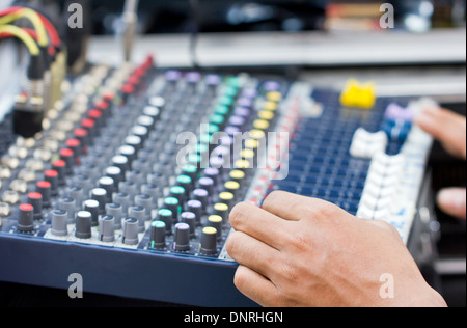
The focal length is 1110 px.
Query: Where along the depth axis is the knob at (182, 238), counting from the camera?
1) 37.0 cm
2) 72.6 cm
Result: 2
Query: How far off is the equalizer knob at (209, 241) from the knob at (182, 238) (cm)?
Result: 1.8 cm
Query: Find the distance between the equalizer knob at (209, 241) and the camera.
1) 16.8 cm
2) 150.7 cm
3) 72.5 cm
4) 34.8 cm
Result: 3
Query: Give the depth of the spot at pixel (71, 14) relative to the camera.
1) 98.2 cm
2) 190.3 cm
Result: 1
Query: For the spot at pixel (242, 92) and the spot at pixel (395, 211), which is farther from the camera?
1) the spot at pixel (242, 92)
2) the spot at pixel (395, 211)
Result: 1
Query: what is distance of the spot at pixel (397, 144) to the camera
1) 91.3 cm
2) 150.4 cm
Result: 1
